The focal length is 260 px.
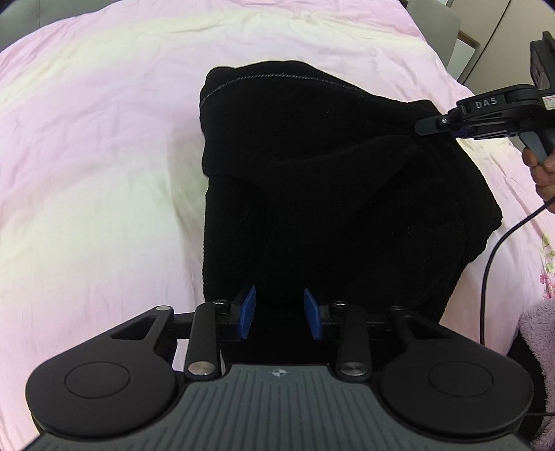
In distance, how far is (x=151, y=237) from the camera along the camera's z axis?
0.654 ft

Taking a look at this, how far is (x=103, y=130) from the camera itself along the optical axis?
0.241m

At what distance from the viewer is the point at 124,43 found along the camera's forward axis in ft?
1.121

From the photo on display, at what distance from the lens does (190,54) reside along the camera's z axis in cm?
33.7

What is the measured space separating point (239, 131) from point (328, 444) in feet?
0.595

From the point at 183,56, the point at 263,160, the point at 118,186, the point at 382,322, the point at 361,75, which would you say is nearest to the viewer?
the point at 382,322

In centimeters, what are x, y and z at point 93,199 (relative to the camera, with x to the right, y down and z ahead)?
(-18.1, -3.1, 20.4)

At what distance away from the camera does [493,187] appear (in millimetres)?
323

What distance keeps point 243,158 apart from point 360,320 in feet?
0.420

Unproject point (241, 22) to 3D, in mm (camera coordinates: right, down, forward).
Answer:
(-81, -466, 426)

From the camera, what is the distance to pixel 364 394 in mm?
49

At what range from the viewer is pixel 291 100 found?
0.173 metres

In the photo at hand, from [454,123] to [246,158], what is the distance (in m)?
0.197

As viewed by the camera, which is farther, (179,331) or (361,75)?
(361,75)

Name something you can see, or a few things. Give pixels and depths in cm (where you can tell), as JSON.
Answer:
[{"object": "pink bedspread", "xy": [86, 173], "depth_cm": 21.4}, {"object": "grey chair", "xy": [437, 31]}, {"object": "black cable", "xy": [484, 283]}, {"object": "black pants", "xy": [312, 194], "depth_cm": 17.1}]

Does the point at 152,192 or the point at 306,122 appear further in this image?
the point at 152,192

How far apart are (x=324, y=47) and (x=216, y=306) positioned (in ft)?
1.741

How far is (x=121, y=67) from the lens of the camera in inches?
11.95
